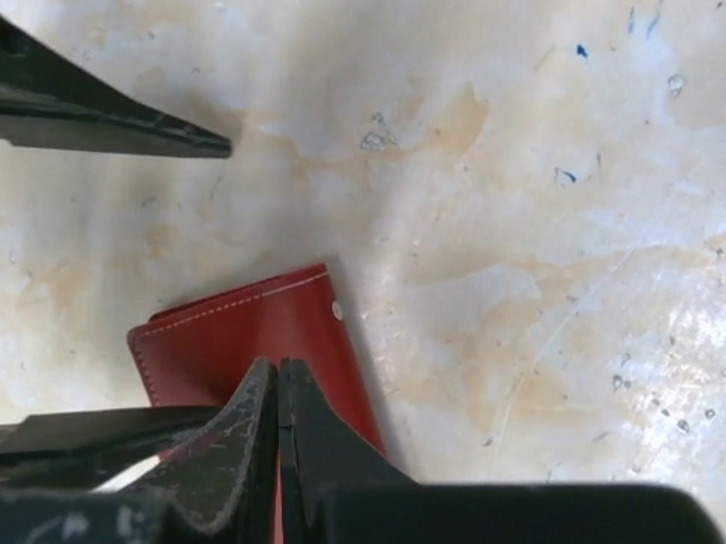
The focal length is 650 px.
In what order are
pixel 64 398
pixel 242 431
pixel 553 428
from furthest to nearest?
pixel 64 398, pixel 553 428, pixel 242 431

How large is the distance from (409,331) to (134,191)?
112 mm

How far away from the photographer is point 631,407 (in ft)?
0.637

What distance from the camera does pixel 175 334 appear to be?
219 mm

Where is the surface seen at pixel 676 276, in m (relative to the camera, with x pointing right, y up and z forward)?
(0.086, -0.001, 0.186)

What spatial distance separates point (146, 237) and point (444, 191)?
110mm

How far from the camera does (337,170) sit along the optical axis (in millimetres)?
209

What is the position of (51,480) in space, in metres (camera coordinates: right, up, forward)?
(-0.076, -0.051, 0.151)

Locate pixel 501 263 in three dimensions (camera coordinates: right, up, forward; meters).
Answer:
(0.041, 0.003, 0.198)

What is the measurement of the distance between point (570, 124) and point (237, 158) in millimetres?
105

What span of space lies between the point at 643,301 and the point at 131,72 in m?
0.183

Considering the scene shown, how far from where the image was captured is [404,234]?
8.09 inches

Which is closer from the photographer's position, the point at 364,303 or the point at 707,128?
the point at 707,128

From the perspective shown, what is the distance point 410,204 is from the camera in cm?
20.4

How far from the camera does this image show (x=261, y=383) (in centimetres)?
12.0

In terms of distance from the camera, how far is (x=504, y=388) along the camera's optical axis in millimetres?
203

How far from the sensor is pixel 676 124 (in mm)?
181

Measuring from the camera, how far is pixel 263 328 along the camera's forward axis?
0.699ft

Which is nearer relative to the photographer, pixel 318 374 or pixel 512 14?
pixel 512 14

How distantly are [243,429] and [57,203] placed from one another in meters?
0.184

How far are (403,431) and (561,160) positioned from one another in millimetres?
98

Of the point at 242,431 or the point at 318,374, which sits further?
the point at 318,374

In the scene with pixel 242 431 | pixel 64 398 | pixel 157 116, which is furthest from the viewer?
pixel 64 398
